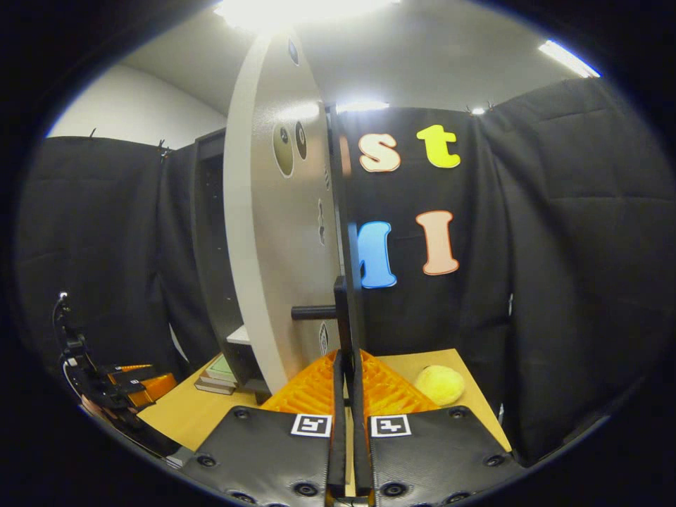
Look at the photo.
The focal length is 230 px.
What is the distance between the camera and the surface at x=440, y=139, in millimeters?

892 millimeters

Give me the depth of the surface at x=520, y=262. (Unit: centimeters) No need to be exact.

67 centimeters

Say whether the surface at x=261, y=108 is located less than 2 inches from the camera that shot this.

No

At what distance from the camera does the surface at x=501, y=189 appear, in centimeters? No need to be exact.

76 centimeters

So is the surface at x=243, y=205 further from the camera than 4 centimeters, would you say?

Yes

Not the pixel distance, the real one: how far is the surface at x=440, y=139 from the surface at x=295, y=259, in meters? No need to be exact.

1.12 meters

